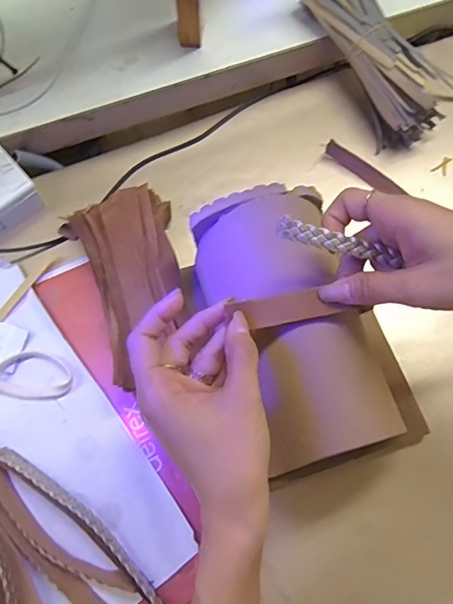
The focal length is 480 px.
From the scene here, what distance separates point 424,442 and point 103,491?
0.269 m

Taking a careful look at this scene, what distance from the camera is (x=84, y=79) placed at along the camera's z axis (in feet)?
1.648

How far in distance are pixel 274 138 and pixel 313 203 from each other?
163 mm

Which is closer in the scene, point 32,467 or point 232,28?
point 32,467

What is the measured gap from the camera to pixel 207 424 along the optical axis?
10.50 inches

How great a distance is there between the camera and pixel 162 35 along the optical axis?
515 millimetres

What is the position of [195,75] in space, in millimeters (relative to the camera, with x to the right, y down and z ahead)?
(-34, -245, 508)

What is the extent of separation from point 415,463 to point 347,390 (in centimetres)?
12.8

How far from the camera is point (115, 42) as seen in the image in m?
0.516

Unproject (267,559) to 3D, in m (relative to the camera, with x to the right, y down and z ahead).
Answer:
(0.031, 0.198, 0.372)

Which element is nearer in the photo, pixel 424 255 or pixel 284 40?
pixel 424 255

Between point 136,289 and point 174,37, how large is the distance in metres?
0.299

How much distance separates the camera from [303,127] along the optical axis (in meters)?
0.518

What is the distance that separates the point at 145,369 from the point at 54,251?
24.1 centimetres

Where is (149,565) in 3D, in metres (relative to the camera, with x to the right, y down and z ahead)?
(-0.060, 0.203, 0.371)

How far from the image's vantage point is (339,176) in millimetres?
502

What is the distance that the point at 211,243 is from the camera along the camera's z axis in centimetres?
38.5

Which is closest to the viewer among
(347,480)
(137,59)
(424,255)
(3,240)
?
(424,255)

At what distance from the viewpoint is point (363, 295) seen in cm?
30.0

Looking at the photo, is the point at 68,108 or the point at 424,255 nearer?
the point at 424,255

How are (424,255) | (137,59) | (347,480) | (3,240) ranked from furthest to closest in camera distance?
1. (137,59)
2. (3,240)
3. (347,480)
4. (424,255)

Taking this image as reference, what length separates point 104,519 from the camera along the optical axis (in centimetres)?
38.4

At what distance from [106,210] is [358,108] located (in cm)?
29.8
